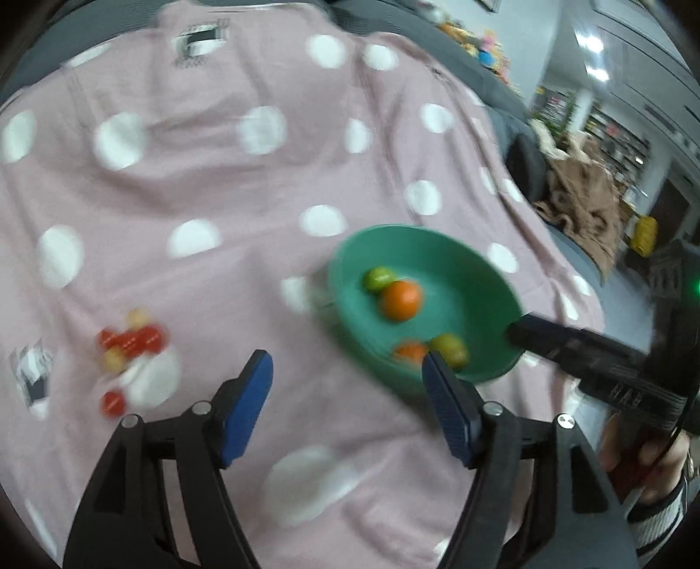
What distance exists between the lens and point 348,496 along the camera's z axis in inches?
5.99

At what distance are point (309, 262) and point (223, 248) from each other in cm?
11.4

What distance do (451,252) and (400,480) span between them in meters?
0.264

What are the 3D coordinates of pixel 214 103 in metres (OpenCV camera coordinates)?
(-0.172, -0.231, 0.250)

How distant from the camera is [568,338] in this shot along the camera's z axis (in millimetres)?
121

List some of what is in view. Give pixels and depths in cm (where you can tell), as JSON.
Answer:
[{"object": "bowl", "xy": [459, 262], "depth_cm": 32.3}, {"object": "brown blanket", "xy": [582, 205]}]

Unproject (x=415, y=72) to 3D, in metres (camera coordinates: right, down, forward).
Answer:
(0.141, -0.460, 0.428)

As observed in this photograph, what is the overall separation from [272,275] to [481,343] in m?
0.249

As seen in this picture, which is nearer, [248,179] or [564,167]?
[248,179]

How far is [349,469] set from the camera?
0.156 meters

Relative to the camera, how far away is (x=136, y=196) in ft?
0.794

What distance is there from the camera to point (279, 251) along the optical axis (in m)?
0.334

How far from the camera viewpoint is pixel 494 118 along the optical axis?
27.81 inches

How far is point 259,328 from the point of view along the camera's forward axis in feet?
0.838

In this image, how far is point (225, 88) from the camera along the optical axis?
24.8cm

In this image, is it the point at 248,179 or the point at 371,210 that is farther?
the point at 371,210

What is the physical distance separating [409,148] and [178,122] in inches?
15.92

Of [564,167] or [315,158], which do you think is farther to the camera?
[564,167]
